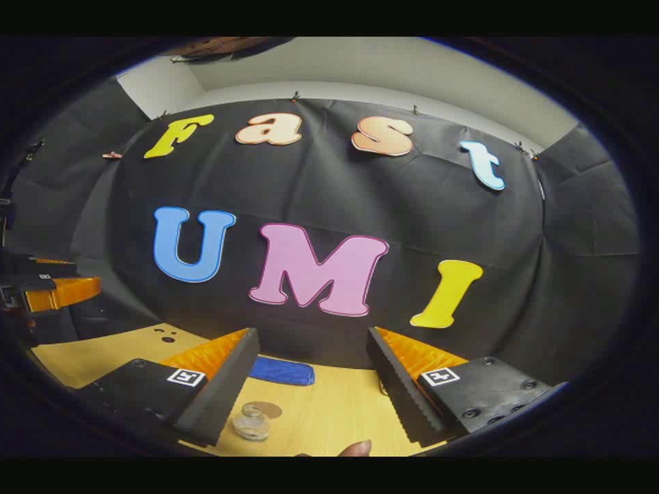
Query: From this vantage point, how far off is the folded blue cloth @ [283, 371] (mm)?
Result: roughly 574mm
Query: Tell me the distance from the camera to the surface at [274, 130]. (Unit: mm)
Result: roughly 567mm
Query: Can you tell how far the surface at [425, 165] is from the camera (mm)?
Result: roughly 557mm
